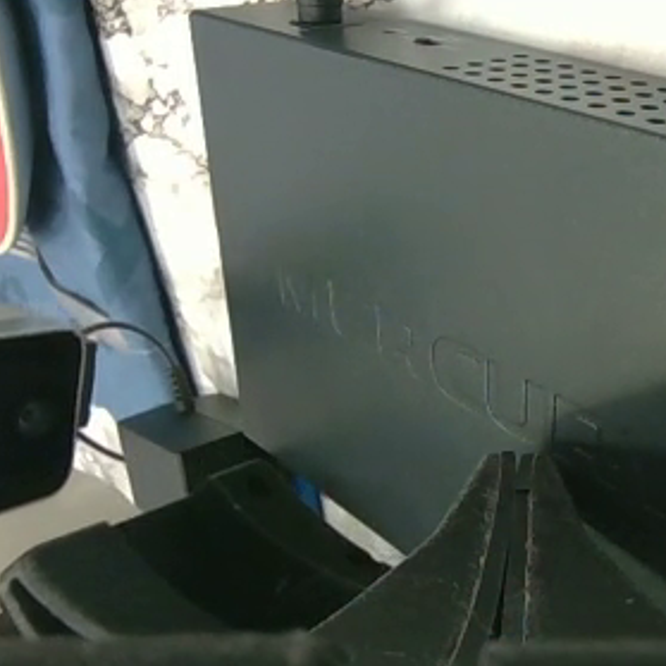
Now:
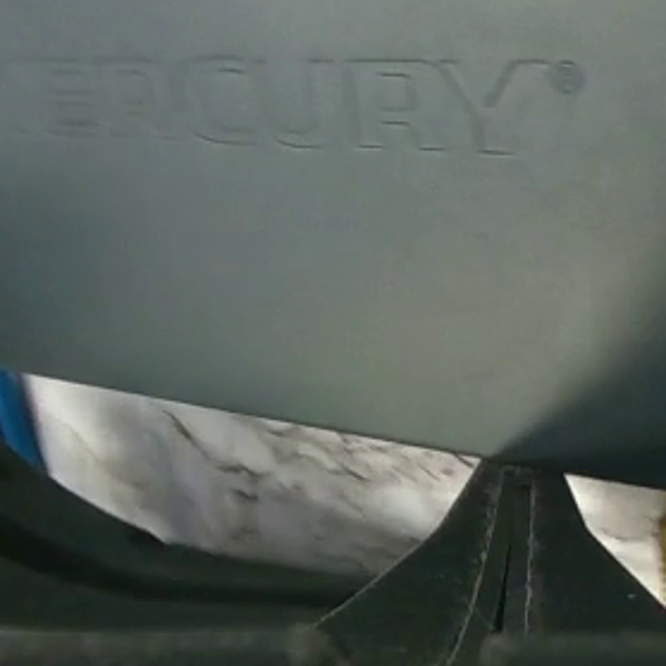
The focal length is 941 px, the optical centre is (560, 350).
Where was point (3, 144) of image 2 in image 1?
[292, 318]
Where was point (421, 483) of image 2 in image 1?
hidden
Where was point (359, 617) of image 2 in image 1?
on the gripper
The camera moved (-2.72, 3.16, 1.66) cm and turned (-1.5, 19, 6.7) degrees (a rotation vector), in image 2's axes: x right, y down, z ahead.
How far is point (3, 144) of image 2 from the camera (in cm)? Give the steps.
In image 1: (292, 318)
Lens distortion: too large to triangulate
Depth by eye ≈ 14.8 cm
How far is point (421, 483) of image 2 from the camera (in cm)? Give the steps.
In image 1: hidden, so can't triangulate
Depth by eye ≈ 18.3 cm
